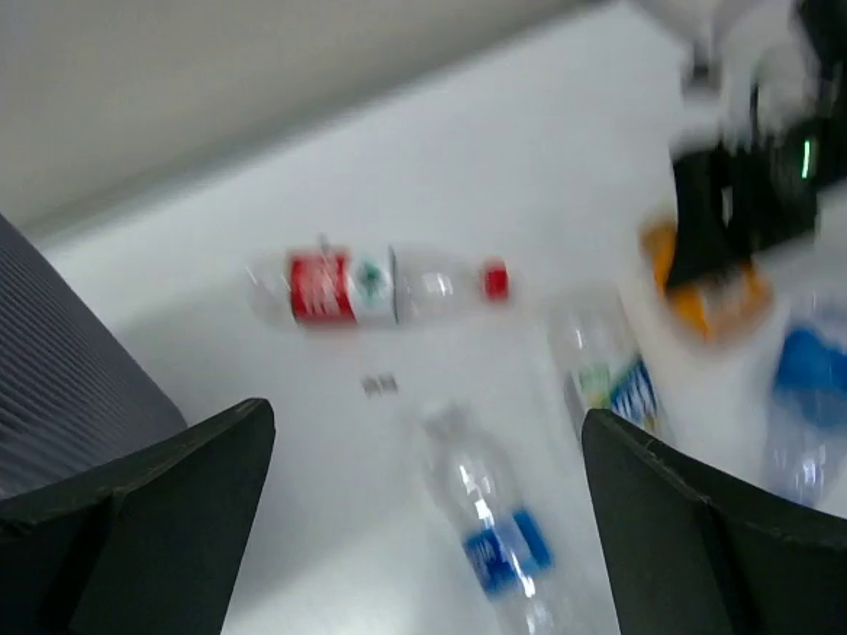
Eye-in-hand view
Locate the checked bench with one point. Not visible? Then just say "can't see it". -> can't see it
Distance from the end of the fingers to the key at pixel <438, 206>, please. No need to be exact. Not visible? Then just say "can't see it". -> can't see it
